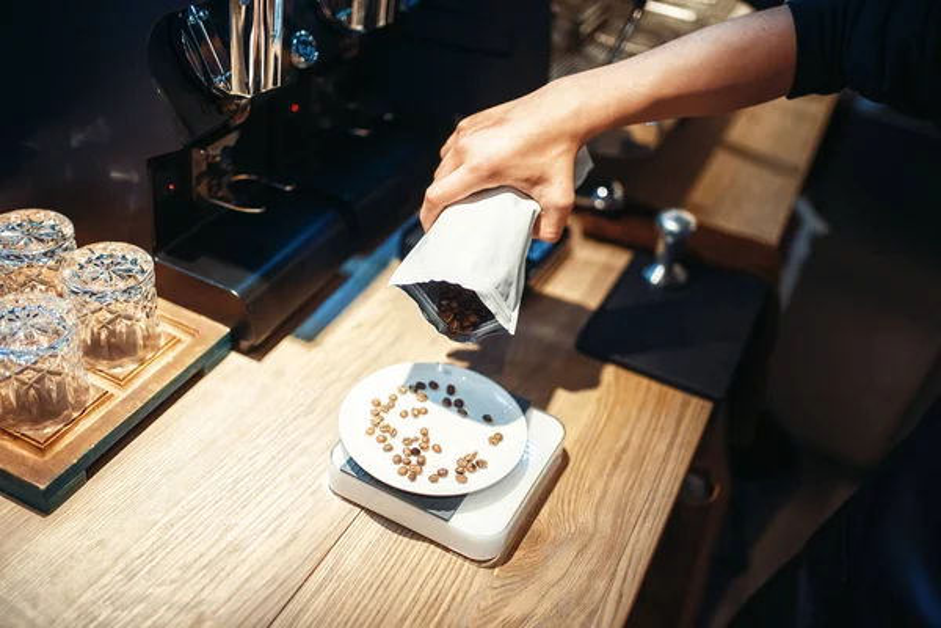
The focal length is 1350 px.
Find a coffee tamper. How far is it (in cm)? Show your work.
Location: (670, 248)
Endpoints: (662, 286), (679, 209)
Apparent size = √((679 - 662)² + (286 - 209)²) = 79 px
Physical size ≈ 8.0 cm
Depth = focal length · physical size / apparent size = 1350 · 8.0 / 79 = 136.7 cm
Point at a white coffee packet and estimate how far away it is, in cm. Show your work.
Location: (475, 262)
Endpoints: (430, 322), (582, 148)
Apparent size = √((582 - 430)² + (322 - 148)²) = 231 px
Physical size ≈ 17.4 cm
Depth = focal length · physical size / apparent size = 1350 · 17.4 / 231 = 101.7 cm
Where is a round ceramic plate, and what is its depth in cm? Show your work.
Location: (436, 426)
Endpoints: (341, 416), (526, 437)
Apparent size = √((526 - 341)² + (437 - 416)²) = 186 px
Physical size ≈ 15.1 cm
Depth = focal length · physical size / apparent size = 1350 · 15.1 / 186 = 109.6 cm
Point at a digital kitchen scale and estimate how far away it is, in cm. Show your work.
Location: (466, 512)
Endpoints: (341, 496), (554, 481)
Apparent size = √((554 - 341)² + (496 - 481)²) = 214 px
Physical size ≈ 16.7 cm
Depth = focal length · physical size / apparent size = 1350 · 16.7 / 214 = 105.4 cm
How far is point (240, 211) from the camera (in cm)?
125.4
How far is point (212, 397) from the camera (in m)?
1.157
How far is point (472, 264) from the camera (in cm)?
99.0
